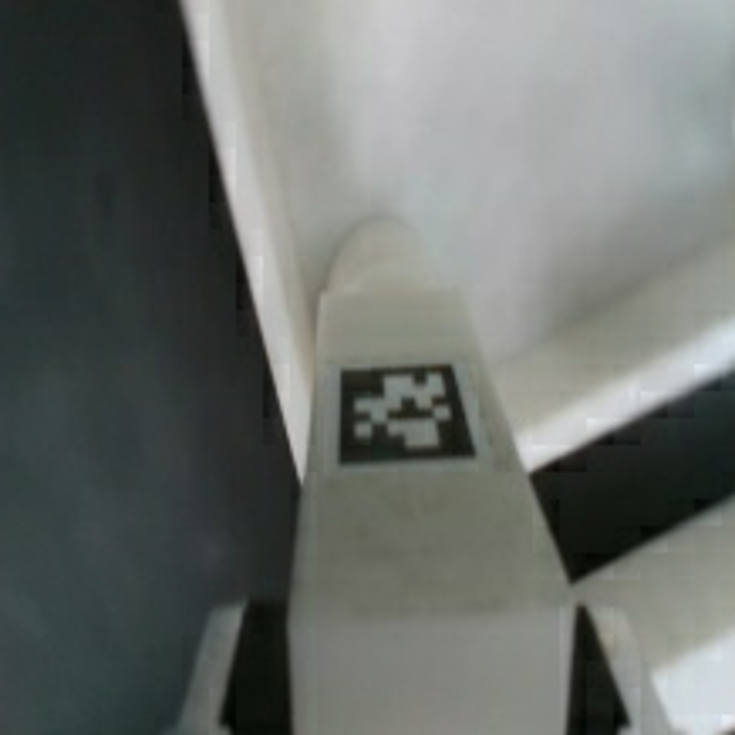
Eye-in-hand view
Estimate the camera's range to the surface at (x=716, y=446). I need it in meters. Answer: About 0.168 m from the camera.
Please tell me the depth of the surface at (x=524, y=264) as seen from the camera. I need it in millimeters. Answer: Roughly 151 mm.
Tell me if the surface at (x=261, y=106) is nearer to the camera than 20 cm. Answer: Yes
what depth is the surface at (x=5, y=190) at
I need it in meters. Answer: Roughly 0.144 m.
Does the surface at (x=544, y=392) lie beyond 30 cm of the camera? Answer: No
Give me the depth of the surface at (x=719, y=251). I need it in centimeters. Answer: I'd say 15.1 cm.
